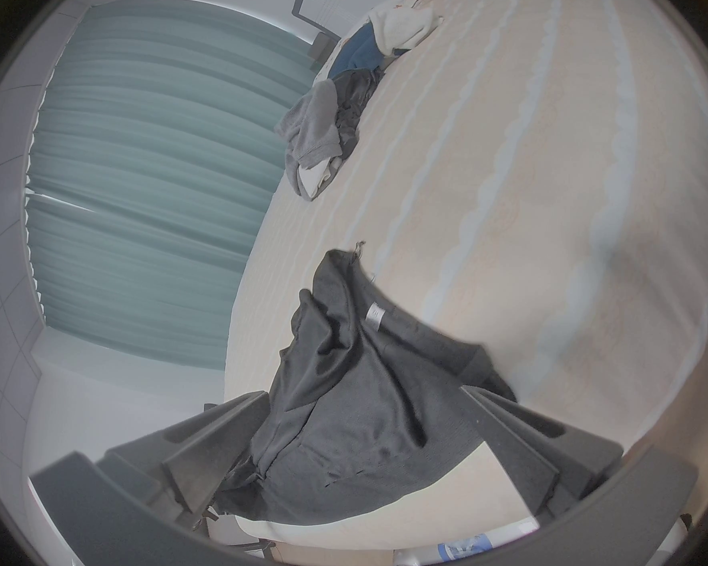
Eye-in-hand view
1. What distance separates point (249, 380) from the camera?
52.7 cm
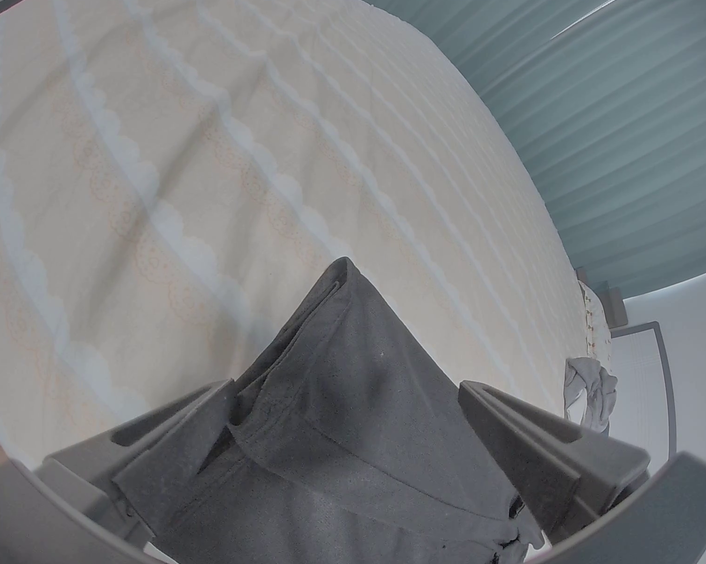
2. What distance separates point (481, 242) from the camera?
31.4 cm
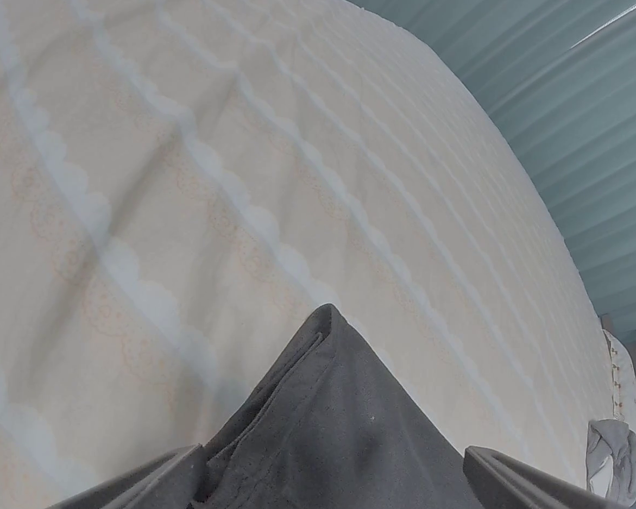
3. What distance separates point (496, 359) from the camera?
24.6 cm
